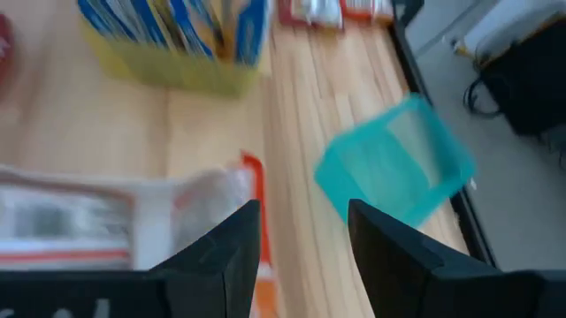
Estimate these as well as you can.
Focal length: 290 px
whats the distance to the yellow tray near (x=168, y=66) from the gripper fingers
=> That's about 271 millimeters.
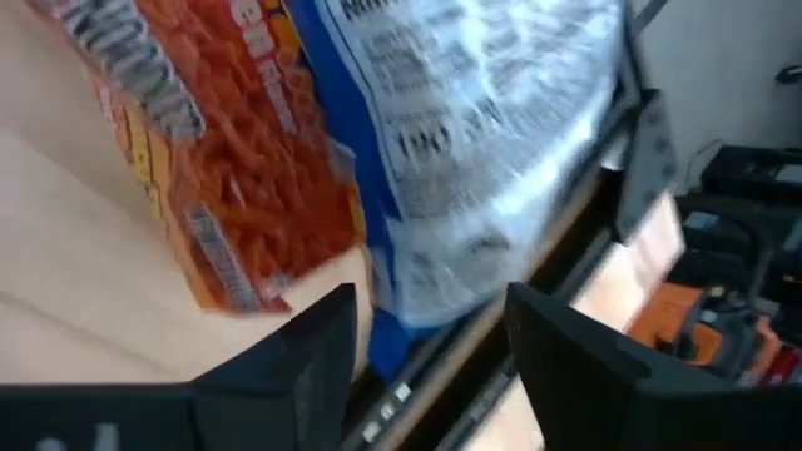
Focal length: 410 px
whats the distance to the orange packet near (x=214, y=163) from the gripper fingers
=> That's about 64 millimeters.
